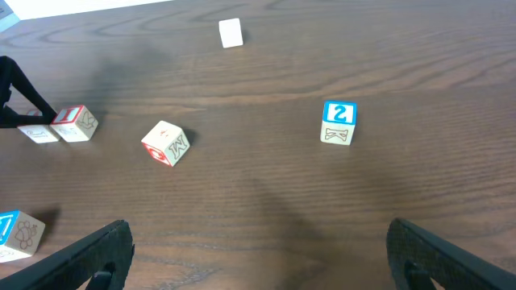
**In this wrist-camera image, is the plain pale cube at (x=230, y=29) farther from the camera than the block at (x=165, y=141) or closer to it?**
farther

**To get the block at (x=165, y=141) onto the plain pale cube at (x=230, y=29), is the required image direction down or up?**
up

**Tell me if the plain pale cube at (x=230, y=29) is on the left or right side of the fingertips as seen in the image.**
left

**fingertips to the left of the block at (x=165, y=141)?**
nope

